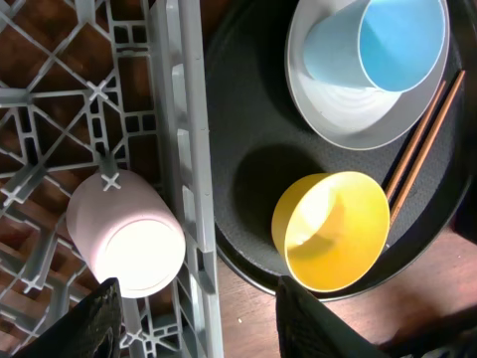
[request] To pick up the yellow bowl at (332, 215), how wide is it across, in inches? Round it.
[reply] 5 in
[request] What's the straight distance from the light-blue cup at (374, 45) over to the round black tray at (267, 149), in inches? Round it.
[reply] 5 in
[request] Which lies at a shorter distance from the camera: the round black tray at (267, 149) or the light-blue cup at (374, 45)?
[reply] the light-blue cup
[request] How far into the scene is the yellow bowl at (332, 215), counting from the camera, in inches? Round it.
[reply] 14 in
